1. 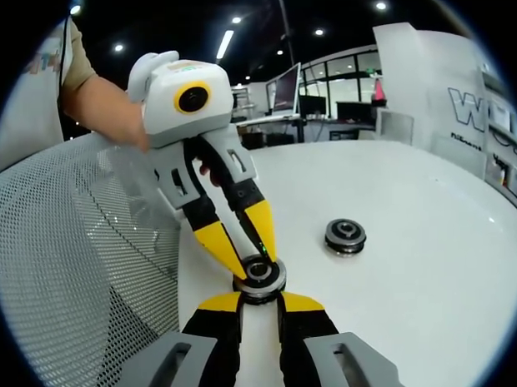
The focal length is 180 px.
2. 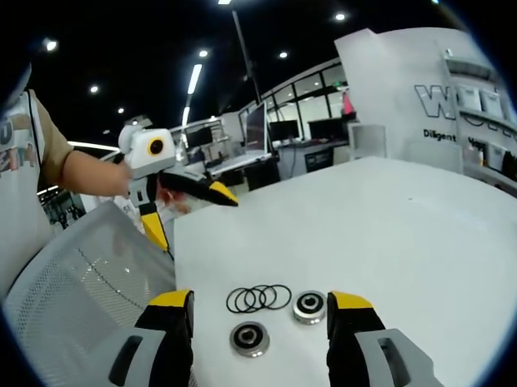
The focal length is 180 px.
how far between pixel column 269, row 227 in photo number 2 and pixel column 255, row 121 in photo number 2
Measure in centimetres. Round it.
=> 59 cm
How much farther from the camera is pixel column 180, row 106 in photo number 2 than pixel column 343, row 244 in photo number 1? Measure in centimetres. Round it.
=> 327 cm
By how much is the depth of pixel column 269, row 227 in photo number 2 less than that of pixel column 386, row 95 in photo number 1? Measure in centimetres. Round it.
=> 103 cm
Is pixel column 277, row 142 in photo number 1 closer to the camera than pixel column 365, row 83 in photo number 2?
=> nope
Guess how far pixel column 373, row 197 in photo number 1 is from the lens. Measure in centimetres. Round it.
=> 25 cm
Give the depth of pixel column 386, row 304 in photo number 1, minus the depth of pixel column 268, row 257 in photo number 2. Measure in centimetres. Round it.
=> -20 cm
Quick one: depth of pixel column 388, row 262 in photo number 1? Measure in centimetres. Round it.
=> 13 cm
